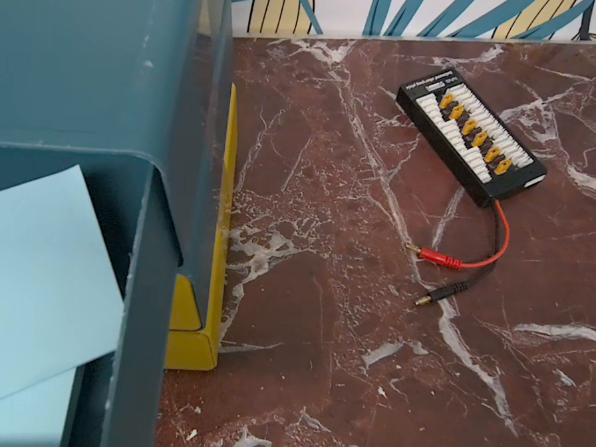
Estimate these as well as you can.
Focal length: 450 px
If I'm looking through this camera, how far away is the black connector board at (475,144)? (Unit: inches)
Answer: Its depth is about 16.7 inches.
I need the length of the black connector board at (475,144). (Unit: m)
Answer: Best guess, 0.142 meters.
